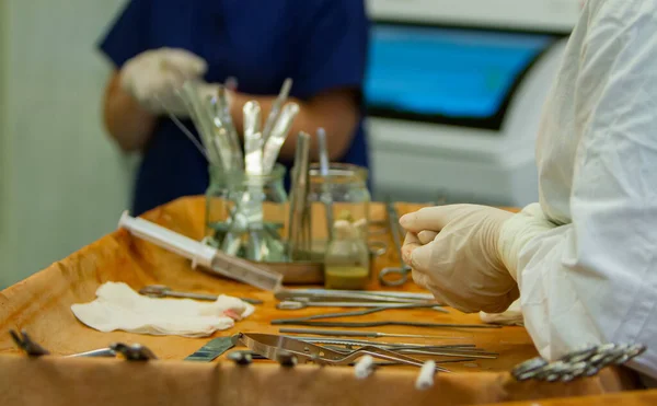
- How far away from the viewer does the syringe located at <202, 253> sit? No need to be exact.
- 1255 mm
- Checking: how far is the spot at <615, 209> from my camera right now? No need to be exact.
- 870 mm
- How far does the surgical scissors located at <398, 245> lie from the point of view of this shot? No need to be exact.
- 1390 mm
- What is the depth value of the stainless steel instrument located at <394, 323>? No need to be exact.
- 1130 mm
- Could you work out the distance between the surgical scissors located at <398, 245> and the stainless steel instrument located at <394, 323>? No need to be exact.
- 269 mm
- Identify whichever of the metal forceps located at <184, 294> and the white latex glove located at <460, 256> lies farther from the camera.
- The metal forceps
